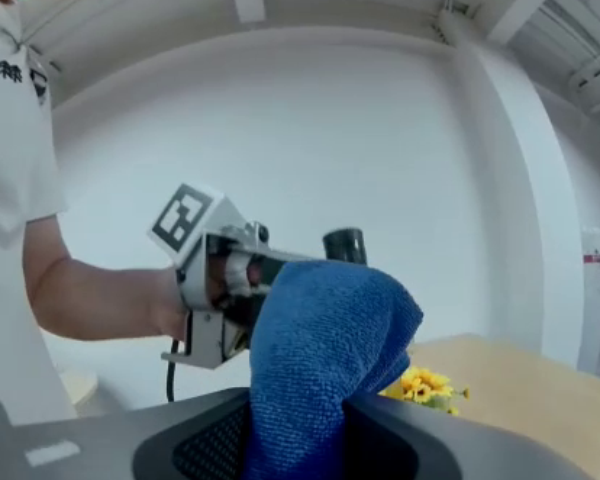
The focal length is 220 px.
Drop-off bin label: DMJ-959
### I need to know if the cloth seen at (321, 380) is closer than 2 inches to the camera.
no

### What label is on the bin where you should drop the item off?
DMJ-959

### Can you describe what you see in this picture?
A blue cloth is held between dark gripper jaws, with a person's arm and a device bearing a black-and-white square marker behind it, and yellow flowers nearby in a white-walled room.

### How far away from the viewer does pixel (197, 234) sit, in inches? Roughly is fine. Leave out the unit.
6

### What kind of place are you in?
An indoor room with white walls

### Who's closer to the camera, pixel (467, 308) or the point seen at (342, 247)?
point seen at (342, 247)

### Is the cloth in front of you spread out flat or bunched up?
The cloth is bunched up.

